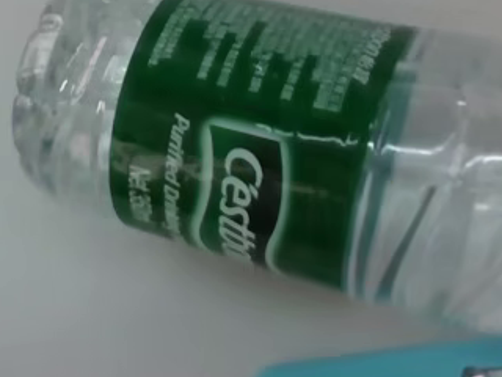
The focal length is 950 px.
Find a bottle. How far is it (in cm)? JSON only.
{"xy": [447, 176], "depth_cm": 18.3}
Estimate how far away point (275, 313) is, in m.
0.234
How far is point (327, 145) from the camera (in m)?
0.186
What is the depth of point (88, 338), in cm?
24.4
